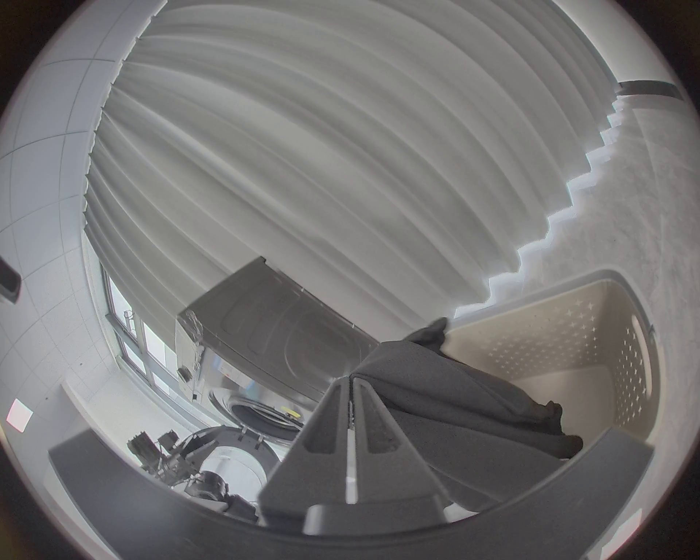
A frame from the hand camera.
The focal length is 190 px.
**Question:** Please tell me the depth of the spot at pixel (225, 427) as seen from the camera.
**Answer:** ~546 mm

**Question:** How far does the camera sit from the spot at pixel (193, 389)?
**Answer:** ~487 mm

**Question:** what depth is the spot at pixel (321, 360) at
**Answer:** ~527 mm

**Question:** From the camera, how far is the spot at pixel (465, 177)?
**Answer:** ~528 mm

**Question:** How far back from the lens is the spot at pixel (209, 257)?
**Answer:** ~842 mm

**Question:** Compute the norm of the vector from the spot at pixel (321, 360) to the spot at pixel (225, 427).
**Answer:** ~545 mm

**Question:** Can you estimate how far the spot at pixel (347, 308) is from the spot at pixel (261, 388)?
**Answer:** ~443 mm

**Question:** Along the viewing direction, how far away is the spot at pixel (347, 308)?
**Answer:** ~751 mm

